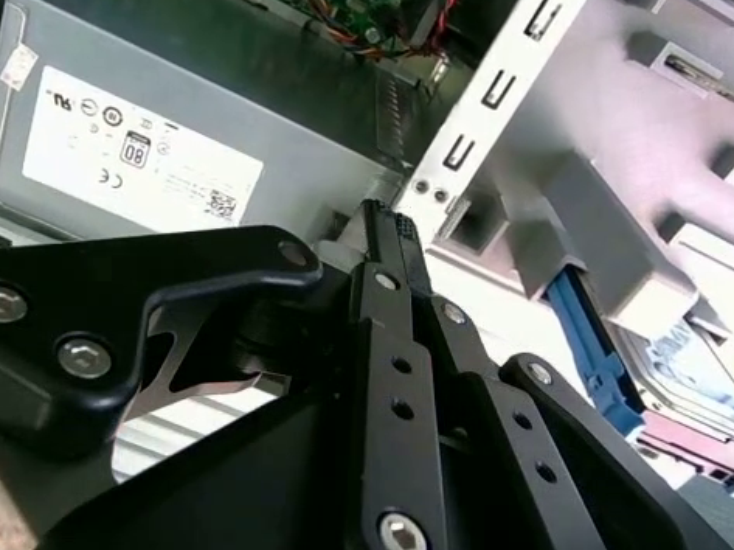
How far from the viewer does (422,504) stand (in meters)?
0.069

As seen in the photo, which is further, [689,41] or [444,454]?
[689,41]

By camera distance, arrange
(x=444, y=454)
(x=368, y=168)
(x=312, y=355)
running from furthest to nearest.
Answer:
(x=368, y=168)
(x=312, y=355)
(x=444, y=454)

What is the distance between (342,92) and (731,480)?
0.253 meters

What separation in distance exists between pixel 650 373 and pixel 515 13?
194 millimetres

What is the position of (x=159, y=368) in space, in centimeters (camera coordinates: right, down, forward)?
(-3.2, 1.5, 9.3)

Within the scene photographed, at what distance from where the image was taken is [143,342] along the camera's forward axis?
7.8 centimetres

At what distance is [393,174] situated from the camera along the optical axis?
21.2 cm

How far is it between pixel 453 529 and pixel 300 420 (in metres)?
0.024

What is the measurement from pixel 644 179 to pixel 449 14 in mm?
236

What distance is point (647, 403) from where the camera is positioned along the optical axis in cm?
27.3

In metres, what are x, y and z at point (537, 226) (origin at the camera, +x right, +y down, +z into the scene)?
(0.106, -0.031, 0.390)

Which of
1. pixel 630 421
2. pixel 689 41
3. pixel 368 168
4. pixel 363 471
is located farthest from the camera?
pixel 689 41

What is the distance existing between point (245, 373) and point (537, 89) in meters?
0.294

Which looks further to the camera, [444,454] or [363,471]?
[444,454]

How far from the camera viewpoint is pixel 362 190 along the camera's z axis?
0.705ft

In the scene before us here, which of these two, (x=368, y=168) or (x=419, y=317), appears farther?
(x=368, y=168)

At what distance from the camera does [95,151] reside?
0.208 m

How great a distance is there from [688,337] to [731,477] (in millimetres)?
89

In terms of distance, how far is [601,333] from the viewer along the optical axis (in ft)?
1.032

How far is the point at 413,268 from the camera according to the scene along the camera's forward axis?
13.8 centimetres

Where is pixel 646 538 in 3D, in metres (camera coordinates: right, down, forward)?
(0.041, 0.039, 0.092)

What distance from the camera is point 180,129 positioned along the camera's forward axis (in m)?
0.204
